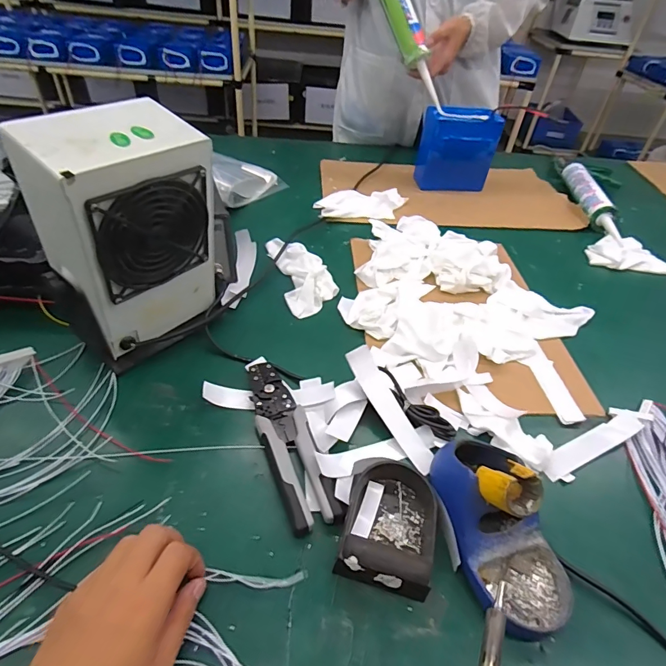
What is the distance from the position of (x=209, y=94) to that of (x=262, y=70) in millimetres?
339

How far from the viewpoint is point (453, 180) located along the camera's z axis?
86.7cm

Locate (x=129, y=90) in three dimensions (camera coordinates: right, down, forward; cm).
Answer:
(-110.5, -131.6, 230.5)

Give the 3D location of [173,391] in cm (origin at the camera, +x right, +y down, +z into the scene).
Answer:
(-17.8, 6.6, 47.3)

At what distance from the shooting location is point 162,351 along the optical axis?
505 millimetres

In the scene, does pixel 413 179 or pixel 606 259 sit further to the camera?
pixel 413 179

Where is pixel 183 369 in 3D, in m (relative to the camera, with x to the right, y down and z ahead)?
(-0.174, 0.042, 0.495)

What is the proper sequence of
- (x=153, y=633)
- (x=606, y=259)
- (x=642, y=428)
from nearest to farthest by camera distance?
(x=153, y=633) → (x=642, y=428) → (x=606, y=259)

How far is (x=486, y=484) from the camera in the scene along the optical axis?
0.342 metres

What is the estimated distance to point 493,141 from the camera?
80.8 cm

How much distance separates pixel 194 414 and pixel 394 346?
24.6 cm

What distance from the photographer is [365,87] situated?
961mm

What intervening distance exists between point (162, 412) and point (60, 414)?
0.098 metres

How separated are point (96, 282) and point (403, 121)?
82.4 centimetres

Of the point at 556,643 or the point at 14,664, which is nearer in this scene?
the point at 14,664

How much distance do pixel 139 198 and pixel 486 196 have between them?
0.727m

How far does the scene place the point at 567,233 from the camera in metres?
0.789

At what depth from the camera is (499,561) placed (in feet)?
1.187

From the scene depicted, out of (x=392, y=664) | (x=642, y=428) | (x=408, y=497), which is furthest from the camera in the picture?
(x=642, y=428)

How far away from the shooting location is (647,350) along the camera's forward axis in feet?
1.954

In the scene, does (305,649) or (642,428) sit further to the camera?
(642,428)

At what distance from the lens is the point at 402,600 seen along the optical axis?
33.7cm

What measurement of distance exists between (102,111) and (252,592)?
0.439 metres
